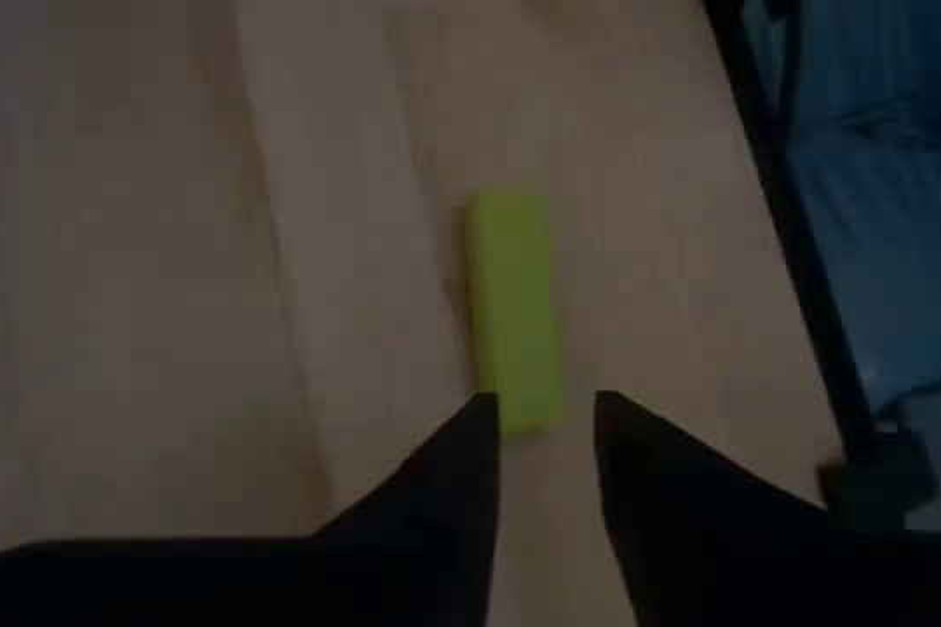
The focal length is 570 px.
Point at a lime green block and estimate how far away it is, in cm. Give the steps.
Location: (518, 366)
Endpoints: (502, 194), (525, 431)
Apparent size = √((525 - 502)² + (431 - 194)²) = 238 px
Real size ≈ 7.8 cm
Distance from the camera = focal length × real size / apparent size = 570 × 7.8 / 238 = 18.7 cm
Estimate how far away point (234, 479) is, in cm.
15.6
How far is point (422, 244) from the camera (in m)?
0.189
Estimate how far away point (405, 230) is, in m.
0.188
